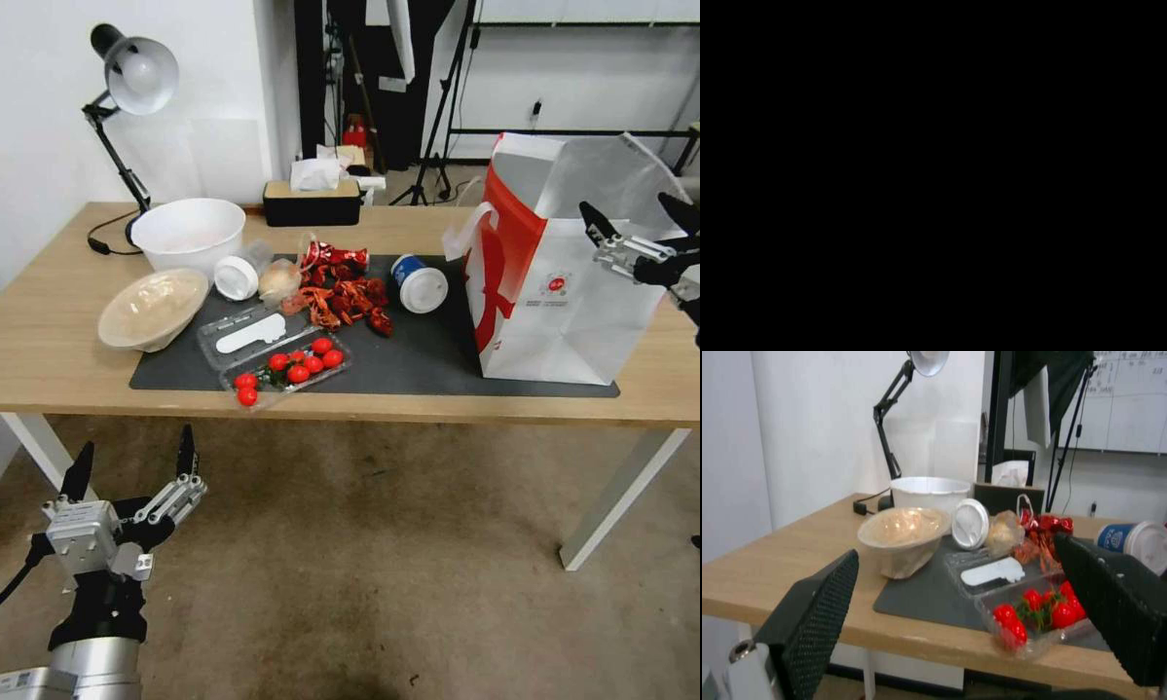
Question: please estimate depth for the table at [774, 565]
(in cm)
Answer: 42.0

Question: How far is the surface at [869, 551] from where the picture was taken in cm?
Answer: 49.3

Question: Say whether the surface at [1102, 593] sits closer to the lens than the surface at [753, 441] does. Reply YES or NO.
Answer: YES

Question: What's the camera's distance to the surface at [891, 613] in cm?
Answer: 32.4

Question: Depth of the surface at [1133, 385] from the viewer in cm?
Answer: 216.8

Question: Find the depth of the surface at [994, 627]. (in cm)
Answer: 27.9

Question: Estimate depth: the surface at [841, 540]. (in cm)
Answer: 53.0

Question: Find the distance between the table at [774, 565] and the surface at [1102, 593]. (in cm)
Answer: 48.7

